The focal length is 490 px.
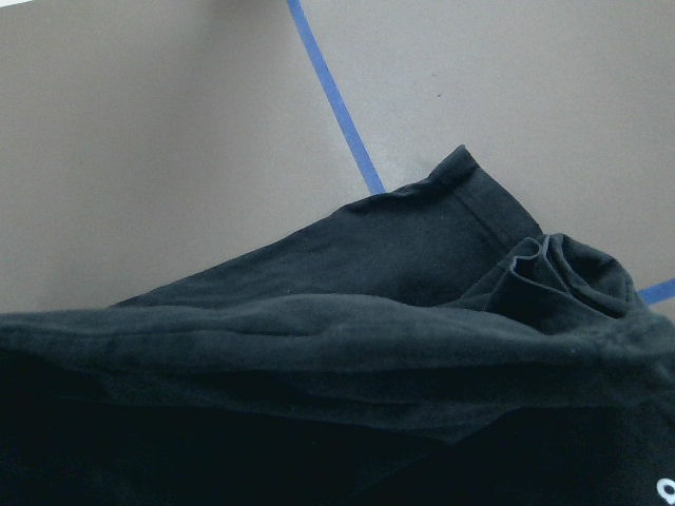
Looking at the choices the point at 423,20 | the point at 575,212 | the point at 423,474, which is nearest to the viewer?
the point at 423,474

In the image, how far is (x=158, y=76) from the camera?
0.37 m

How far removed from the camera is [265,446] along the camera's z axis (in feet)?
0.77

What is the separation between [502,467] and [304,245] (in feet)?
0.52

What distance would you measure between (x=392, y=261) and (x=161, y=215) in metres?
0.15

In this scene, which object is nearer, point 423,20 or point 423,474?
point 423,474

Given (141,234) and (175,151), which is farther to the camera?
(175,151)

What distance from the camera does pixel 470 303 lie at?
268 mm

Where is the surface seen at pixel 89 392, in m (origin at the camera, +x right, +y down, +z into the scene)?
(-0.123, 0.070, 0.241)

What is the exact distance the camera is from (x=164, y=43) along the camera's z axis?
389 mm

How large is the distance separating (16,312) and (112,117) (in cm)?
15.2

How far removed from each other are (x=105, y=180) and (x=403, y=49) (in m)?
0.24

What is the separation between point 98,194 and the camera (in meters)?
0.32

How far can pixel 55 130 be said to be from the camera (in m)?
0.35

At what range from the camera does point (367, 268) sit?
11.30 inches

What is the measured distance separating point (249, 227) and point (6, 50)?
26.7 centimetres

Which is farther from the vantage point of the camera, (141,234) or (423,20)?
(423,20)

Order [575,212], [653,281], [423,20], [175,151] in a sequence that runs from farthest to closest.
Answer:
[423,20] → [175,151] → [575,212] → [653,281]

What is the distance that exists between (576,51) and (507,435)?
30.8cm

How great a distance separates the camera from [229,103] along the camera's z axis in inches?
14.14

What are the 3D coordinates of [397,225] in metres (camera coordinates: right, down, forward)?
(0.037, -0.017, 0.307)

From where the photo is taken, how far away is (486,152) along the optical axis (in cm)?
33.7

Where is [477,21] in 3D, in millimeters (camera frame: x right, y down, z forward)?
(113, -189, 399)
